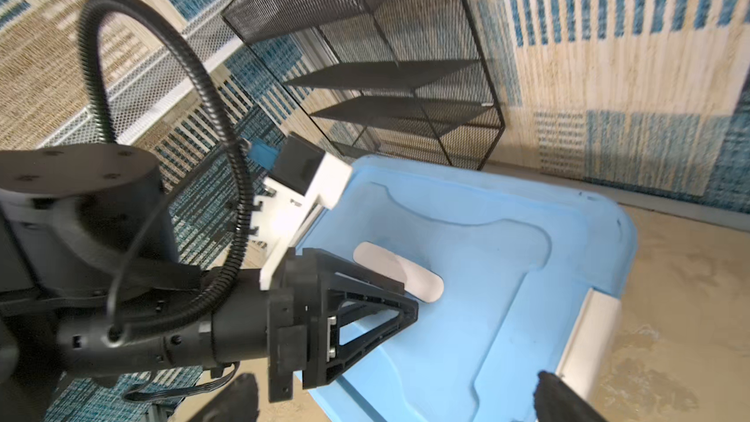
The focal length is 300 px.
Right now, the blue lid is 14.4 centimetres from the gripper tips.
